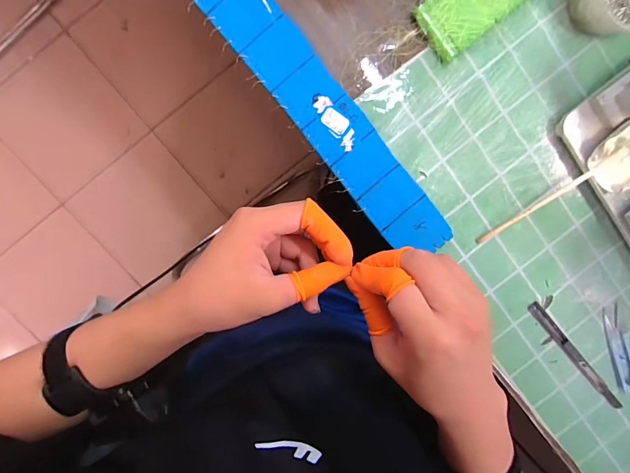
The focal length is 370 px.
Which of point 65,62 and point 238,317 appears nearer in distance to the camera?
point 238,317

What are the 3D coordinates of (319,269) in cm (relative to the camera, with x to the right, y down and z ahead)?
(0.3, 2.5, 28.0)

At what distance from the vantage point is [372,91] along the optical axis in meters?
0.35

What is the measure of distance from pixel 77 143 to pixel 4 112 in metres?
0.18

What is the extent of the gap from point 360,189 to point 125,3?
2.947 ft

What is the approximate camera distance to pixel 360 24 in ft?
1.10

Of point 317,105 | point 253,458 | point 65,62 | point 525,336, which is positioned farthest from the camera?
point 65,62

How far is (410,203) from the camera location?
0.36m

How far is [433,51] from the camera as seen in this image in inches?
13.39

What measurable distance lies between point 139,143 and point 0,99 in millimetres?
339

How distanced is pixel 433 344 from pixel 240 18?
302mm

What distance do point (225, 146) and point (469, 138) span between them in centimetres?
72.6

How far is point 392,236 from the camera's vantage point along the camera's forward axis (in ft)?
1.18

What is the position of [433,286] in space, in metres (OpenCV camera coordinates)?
(0.080, 0.034, 0.254)

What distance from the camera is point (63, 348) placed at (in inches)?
11.43

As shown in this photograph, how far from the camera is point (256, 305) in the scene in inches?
10.47

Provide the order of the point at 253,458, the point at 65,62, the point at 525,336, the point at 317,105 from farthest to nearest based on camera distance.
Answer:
the point at 65,62
the point at 525,336
the point at 317,105
the point at 253,458

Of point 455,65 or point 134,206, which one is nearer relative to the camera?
point 455,65

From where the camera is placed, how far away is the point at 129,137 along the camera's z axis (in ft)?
3.10

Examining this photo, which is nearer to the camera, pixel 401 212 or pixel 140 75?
pixel 401 212

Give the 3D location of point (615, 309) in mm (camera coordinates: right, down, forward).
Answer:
(326, 78, 406)

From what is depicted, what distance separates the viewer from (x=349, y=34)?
33.7cm

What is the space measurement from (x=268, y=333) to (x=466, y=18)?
369 millimetres
